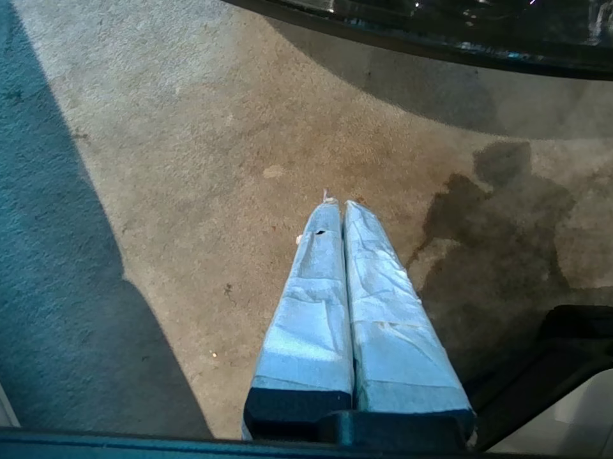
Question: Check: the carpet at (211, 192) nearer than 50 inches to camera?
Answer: yes

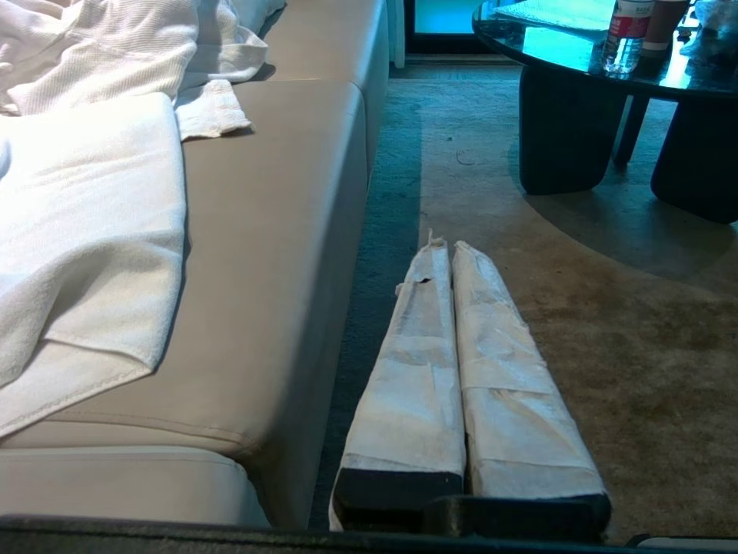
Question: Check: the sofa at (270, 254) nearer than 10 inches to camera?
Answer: no

